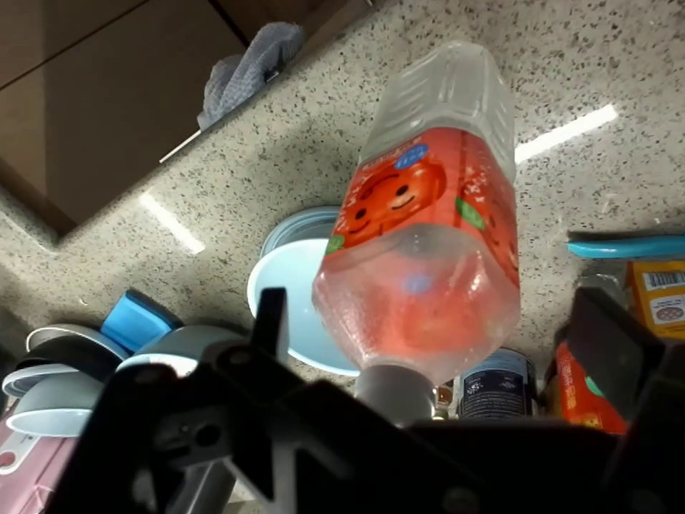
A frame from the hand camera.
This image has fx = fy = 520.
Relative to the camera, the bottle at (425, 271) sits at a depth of 21.3 cm.
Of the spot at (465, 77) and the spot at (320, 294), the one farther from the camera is the spot at (465, 77).
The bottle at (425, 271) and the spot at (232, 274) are 43.3 cm apart.
